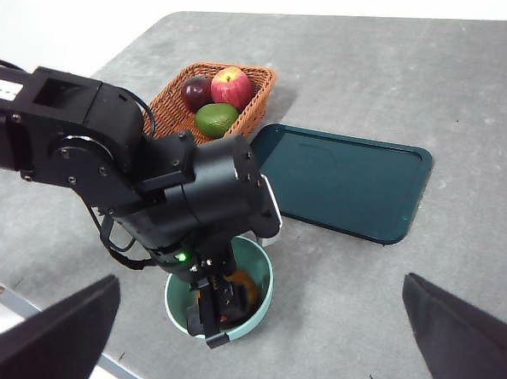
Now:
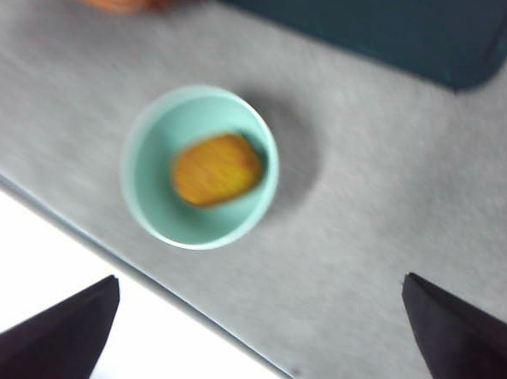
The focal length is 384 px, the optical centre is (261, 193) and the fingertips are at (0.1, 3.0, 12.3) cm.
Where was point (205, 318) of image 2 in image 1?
out of view
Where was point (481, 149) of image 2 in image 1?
[405, 276]
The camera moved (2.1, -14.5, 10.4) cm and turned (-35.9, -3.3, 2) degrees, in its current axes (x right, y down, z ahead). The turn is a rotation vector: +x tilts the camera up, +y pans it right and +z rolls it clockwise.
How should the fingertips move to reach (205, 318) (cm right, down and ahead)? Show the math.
In image 1: out of view, so can't triangulate
Depth by eye ≈ 33.0 cm
Right of the camera = (x − centre x) × depth ÷ focal length = (205 − 261) × 33.0 ÷ 384 = -4.8 cm
Down from the camera = (y − centre y) × depth ÷ focal length = (318 − 193) × 33.0 ÷ 384 = 10.7 cm
Offset = (right, down, depth) − fingertips = (-4.8, 10.7, 33.0) − (0.1, 3.0, 12.3) = (-4.9, 7.7, 20.7) cm
Would closing now pinch that exact spot? no
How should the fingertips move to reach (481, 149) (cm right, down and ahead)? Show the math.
In image 1: (405, 276)
Lens distortion: small
Without the rotation = (405, 276) rotated by (35.9, 3.3, -2) degrees = (442, 17)
Disparity in y = 17 − 149 = -132 px
Pixels from centre = 17 − 193 = -176 px
Depth = (focal length × move down − pixels from centre × move ahead) ÷ disparity = (384 × (-14.5) − (-176) × 10.4) ÷ (-132) = (-5568 − (-1830.4)) ÷ (-132) = -3737.6 ÷ (-132) = 28.3 cm
Right of the camera = (x − centre x) × depth ÷ focal length = (481 − 261) × 28.3 ÷ 384 = 16.2 cm
Down from the camera = (y − centre y) × depth ÷ focal length = (149 − 193) × 28.3 ÷ 384 = -3.2 cm
Offset = (right, down, depth) − fingertips = (16.2, -3.2, 28.3) − (0.1, 3.0, 12.3) = (16.1, -6.2, 16.0) cm
Would closing now pinch that exact spot? no
